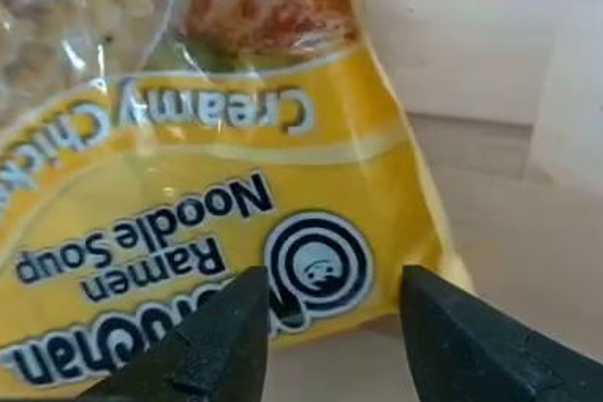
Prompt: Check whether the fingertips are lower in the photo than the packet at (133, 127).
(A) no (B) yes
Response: B

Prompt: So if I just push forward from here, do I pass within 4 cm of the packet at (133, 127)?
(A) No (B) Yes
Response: A

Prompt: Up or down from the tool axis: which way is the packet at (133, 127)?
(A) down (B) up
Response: B

